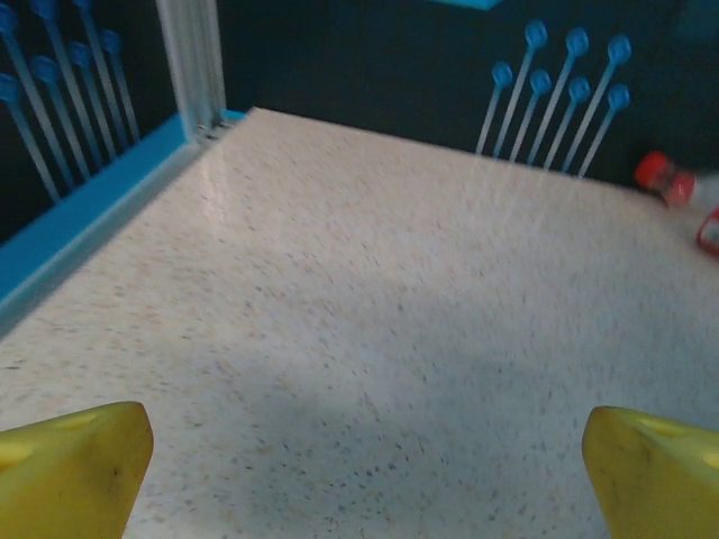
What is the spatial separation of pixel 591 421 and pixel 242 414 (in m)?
0.191

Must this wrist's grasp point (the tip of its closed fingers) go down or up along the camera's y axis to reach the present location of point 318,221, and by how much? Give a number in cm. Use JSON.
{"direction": "up", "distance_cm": 7.3}

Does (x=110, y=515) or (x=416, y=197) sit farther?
(x=416, y=197)

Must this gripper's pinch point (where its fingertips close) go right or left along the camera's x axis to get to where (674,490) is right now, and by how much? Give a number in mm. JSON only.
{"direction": "right", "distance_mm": 47}

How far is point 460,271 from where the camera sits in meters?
0.338

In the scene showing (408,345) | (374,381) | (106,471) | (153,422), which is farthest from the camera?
(408,345)

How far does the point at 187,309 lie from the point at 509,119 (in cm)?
36.0

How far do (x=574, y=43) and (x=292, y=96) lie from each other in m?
0.288

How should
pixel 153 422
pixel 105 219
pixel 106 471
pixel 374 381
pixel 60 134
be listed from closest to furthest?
pixel 106 471 → pixel 153 422 → pixel 374 381 → pixel 60 134 → pixel 105 219

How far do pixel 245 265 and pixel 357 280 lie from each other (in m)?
0.083

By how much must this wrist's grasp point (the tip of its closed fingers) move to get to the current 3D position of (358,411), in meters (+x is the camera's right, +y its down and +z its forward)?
(-0.002, 0.046, 0.152)

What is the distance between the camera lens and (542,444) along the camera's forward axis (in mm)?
241

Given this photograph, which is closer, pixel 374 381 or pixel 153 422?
pixel 153 422

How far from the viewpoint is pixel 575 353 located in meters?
0.290

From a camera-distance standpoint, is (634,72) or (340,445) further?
(634,72)

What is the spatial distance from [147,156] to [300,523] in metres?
0.388

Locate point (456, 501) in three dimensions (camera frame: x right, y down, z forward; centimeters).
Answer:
(4.8, 11.6, 21.6)

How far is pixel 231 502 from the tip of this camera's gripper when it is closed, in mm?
149

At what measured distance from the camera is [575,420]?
254 millimetres

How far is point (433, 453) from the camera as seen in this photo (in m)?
0.232

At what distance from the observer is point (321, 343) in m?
0.276

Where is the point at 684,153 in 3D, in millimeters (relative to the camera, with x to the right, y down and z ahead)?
(320, -114, 425)

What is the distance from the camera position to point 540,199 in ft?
1.391

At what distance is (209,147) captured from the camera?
1.445 feet

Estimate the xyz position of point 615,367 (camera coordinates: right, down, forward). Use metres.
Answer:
(0.168, 0.065, 0.284)

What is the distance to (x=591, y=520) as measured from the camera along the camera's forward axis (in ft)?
0.705

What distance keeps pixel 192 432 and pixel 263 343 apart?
0.066 metres
